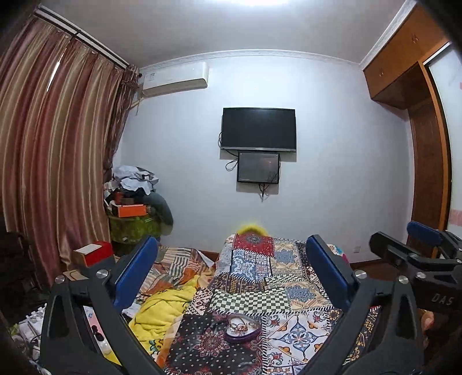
For grasp planning: is the width of the smaller screen at 258,167 less than 29 centimeters?
A: No
B: Yes

A: No

If a person carried the smaller screen at 258,167 to the heart-shaped dish at 241,331, would they be moving it farther from the camera or closer to the camera?
A: closer
B: farther

A: closer

Would carrying the television at 259,129 to the heart-shaped dish at 241,331 move it farther from the camera or closer to the camera?
A: closer
B: farther

A: closer

If the television at 259,129 were slid to the heart-shaped dish at 241,331, which way would it move in the image, down or up?
A: down
B: up

A: down

To put the heart-shaped dish at 241,331 at the smaller screen at 258,167, which way in the frame must it move? Choose up or down.
A: down
B: up

B: up

